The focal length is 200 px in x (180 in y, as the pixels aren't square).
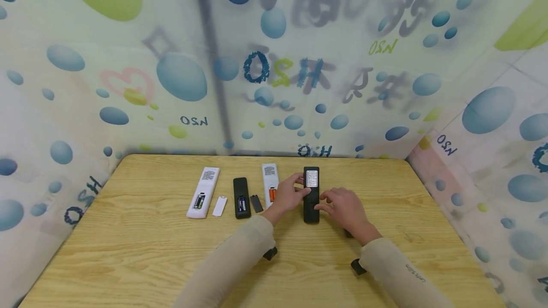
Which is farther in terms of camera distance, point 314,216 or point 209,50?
point 314,216

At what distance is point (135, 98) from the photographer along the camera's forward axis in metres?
0.54

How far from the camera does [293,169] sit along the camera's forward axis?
0.68 m

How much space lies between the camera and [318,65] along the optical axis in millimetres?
499

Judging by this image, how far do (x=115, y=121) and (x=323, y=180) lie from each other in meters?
0.66

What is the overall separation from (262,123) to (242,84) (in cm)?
14.9

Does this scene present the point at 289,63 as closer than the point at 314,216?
Yes

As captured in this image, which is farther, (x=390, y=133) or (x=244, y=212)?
(x=390, y=133)

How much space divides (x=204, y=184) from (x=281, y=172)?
0.776ft

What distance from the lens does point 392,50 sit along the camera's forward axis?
1.613 feet

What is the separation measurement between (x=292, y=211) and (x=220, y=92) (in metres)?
0.41

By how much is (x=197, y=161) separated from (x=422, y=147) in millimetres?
767

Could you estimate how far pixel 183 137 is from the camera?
64.8 cm

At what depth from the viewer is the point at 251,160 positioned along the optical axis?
0.70 m

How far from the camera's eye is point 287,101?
584mm

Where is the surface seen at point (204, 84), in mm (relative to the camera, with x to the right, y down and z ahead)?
(-183, -191, 505)

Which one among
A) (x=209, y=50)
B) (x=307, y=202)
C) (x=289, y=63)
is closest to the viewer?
(x=209, y=50)

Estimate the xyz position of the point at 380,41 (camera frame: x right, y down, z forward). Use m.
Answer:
(0.236, -0.289, 0.471)

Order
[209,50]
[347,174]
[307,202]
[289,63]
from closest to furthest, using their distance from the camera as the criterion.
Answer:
[209,50]
[289,63]
[307,202]
[347,174]

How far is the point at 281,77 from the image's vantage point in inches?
20.48

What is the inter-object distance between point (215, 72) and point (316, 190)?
1.376 ft

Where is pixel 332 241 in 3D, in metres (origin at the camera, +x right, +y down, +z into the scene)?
(0.138, 0.250, 0.520)

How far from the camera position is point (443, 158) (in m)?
0.61
